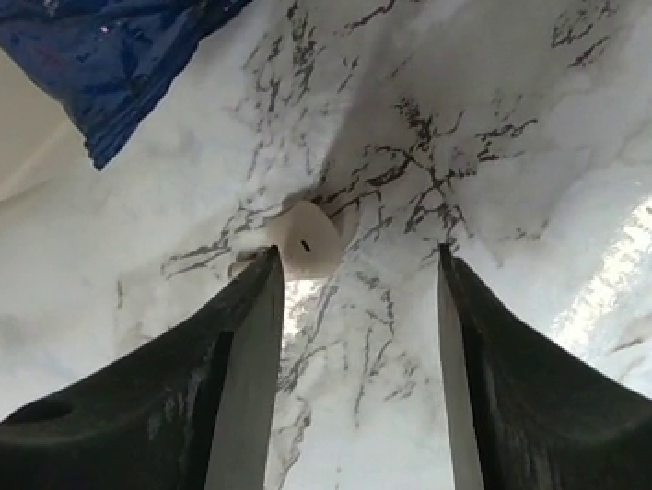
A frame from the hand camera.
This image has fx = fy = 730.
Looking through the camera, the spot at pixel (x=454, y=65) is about 147mm away.
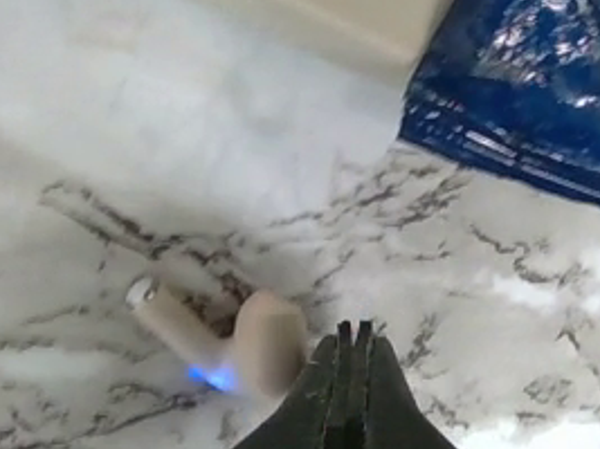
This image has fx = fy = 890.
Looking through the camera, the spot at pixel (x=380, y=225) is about 162mm away.
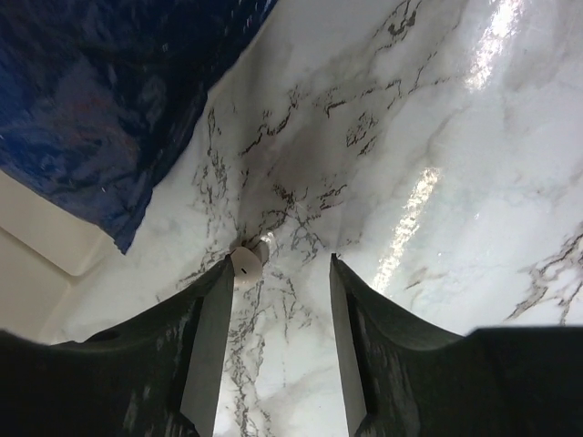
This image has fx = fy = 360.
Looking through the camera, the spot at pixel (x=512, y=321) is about 166mm away.
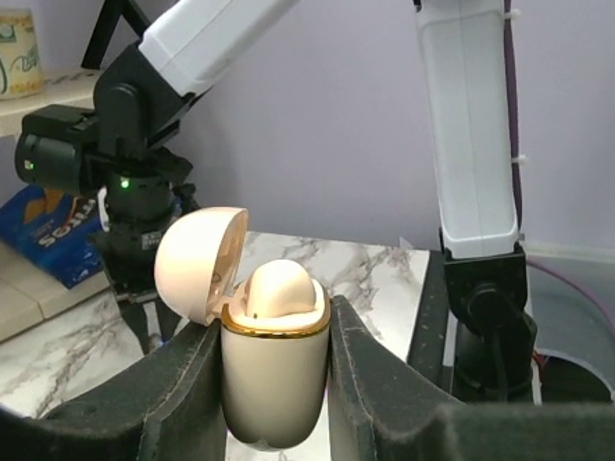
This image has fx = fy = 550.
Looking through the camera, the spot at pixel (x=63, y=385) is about 111mm away.
